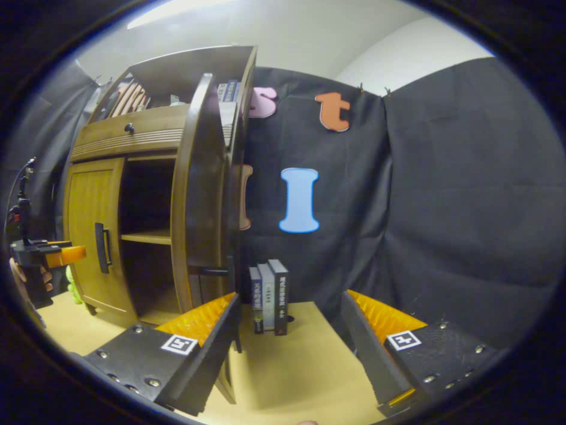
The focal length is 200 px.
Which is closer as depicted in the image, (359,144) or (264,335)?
(264,335)

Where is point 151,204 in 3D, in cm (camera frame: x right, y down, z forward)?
(-55.4, -3.8, 67.9)

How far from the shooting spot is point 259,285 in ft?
1.756

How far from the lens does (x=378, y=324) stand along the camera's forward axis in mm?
88

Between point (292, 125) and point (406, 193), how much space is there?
25.12 inches

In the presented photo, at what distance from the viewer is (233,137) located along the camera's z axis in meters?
0.397

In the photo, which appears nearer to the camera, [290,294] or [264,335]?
[264,335]

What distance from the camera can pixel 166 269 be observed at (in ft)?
2.201

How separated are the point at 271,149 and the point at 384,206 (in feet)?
1.999

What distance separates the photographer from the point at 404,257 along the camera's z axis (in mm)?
703

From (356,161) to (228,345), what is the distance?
0.929 m

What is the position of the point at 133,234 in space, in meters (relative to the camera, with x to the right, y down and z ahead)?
(-0.418, 0.066, 0.416)

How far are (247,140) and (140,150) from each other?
0.528m

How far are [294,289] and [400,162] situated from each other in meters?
0.852

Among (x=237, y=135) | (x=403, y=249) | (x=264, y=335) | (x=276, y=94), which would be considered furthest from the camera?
(x=276, y=94)

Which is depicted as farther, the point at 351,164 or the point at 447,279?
the point at 351,164

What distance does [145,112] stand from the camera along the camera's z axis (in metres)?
0.351

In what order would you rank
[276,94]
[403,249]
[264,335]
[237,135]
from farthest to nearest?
[276,94] > [403,249] > [264,335] > [237,135]

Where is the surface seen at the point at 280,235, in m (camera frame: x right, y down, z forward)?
(-0.009, 0.109, 0.797)

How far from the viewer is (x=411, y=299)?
0.614 m

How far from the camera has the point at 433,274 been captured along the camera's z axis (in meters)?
0.547

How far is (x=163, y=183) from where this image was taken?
690mm

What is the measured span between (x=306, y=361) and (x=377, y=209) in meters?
0.774
